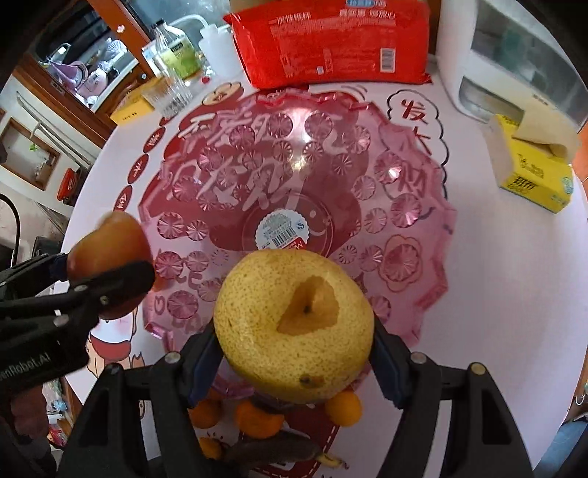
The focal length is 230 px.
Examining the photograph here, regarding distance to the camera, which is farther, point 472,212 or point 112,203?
point 112,203

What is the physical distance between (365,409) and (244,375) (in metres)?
0.159

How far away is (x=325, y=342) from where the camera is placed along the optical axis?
0.073 m

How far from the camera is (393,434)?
0.151 metres

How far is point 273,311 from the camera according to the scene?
0.076 m

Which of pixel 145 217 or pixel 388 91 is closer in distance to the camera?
pixel 145 217

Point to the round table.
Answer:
(515, 276)

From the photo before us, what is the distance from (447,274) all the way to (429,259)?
8.2cm

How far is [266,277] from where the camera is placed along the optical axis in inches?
3.19

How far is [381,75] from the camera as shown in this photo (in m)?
0.239

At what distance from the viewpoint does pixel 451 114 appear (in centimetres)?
21.8

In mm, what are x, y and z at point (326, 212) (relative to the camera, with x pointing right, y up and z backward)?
(32, 40, -218)

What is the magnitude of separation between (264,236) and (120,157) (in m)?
0.430

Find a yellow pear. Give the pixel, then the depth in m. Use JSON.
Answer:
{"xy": [294, 324], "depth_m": 0.077}

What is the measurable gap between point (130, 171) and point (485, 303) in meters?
0.575

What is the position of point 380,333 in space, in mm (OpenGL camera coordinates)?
(36, -34, -86)

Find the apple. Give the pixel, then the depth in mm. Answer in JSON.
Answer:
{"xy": [110, 254], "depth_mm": 90}

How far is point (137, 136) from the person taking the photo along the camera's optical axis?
360 mm

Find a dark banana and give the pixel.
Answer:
(276, 450)

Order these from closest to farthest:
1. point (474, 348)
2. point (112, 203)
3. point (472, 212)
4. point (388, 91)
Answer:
point (474, 348) < point (472, 212) < point (388, 91) < point (112, 203)

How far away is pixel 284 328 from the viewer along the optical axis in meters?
0.075
